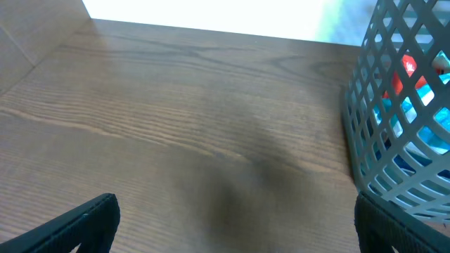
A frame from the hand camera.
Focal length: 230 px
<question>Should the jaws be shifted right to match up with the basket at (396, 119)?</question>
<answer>yep</answer>
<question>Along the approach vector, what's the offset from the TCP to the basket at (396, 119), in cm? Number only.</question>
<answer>13.2</answer>
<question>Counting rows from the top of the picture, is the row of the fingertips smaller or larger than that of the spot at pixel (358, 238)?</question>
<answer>smaller</answer>
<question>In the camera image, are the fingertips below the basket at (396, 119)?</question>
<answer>yep</answer>
